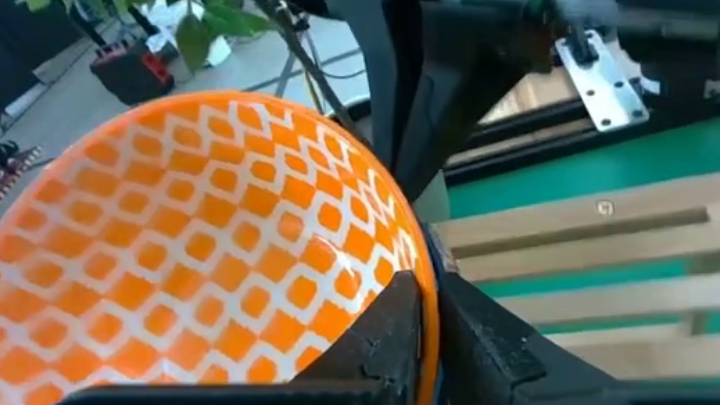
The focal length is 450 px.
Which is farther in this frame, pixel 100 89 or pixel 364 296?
pixel 100 89

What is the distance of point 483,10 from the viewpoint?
13.4 centimetres

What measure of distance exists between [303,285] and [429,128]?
7.1cm

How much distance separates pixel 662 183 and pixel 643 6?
141 mm

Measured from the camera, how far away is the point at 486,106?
171 mm

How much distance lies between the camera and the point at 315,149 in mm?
132

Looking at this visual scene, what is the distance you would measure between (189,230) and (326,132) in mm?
73

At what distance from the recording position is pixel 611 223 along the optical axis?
0.702 feet

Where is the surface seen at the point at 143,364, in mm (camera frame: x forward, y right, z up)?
(156, -74, -55)

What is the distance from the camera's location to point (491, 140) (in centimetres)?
52.2

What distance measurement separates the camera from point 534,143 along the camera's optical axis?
0.482 metres

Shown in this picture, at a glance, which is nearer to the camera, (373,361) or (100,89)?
(373,361)

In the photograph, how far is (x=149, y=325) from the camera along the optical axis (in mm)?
161

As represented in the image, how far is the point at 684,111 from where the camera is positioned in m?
0.427

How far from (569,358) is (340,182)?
84 millimetres

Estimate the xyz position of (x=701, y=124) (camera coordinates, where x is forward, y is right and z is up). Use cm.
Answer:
(42.7, 34.2, 7.9)

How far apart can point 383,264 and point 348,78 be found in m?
2.441

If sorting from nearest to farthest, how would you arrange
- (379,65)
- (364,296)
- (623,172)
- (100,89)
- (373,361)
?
(373,361)
(364,296)
(379,65)
(623,172)
(100,89)

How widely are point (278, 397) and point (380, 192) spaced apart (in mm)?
80

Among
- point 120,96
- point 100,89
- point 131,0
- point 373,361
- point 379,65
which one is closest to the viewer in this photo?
point 373,361

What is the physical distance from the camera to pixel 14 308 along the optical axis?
14.3cm

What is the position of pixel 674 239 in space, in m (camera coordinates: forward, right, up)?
(0.196, 0.144, -0.017)
